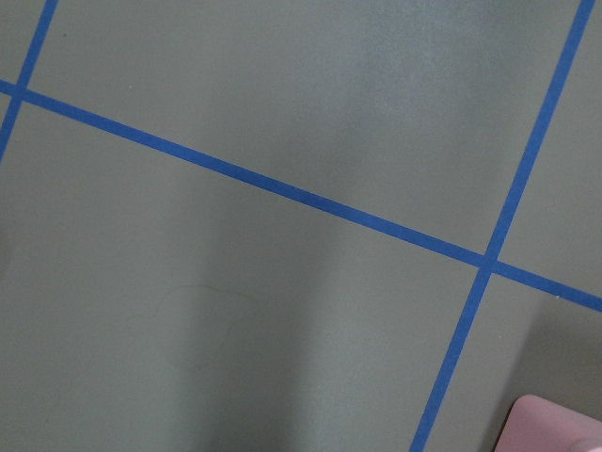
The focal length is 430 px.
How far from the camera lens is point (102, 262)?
0.350 meters

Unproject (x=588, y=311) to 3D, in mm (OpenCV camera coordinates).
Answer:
(211, 64, 320)

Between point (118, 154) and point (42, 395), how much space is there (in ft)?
0.678

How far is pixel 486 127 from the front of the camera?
12.84 inches

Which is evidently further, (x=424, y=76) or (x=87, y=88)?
(x=87, y=88)

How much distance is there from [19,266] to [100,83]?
0.538 ft

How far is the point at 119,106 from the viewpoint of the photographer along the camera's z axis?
1.146ft

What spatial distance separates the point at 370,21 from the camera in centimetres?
33.3

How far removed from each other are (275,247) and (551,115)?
9.03 inches

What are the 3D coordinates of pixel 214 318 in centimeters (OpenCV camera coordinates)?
(-6.9, 7.4, 34.3)

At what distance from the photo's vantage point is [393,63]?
0.332 meters

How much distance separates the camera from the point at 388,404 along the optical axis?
1.090ft

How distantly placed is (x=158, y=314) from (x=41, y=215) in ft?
0.414

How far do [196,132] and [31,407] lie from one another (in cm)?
26.3

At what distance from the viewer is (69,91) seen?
35.3 centimetres

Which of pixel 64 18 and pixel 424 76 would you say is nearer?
pixel 424 76

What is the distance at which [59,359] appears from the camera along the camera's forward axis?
35.3cm

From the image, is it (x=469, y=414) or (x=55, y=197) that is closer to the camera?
(x=469, y=414)

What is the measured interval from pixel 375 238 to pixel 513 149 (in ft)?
0.399

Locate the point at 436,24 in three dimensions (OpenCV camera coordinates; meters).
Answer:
(0.102, -0.152, 0.329)

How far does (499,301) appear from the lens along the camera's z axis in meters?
0.326
